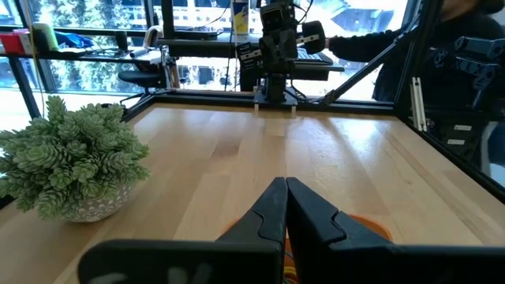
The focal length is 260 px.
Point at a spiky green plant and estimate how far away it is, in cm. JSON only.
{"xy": [71, 158], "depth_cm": 25.5}
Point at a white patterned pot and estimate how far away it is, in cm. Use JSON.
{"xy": [97, 208], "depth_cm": 29.4}
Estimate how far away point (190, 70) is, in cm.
286.5
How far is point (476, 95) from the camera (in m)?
0.709
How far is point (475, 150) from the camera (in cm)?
73.1
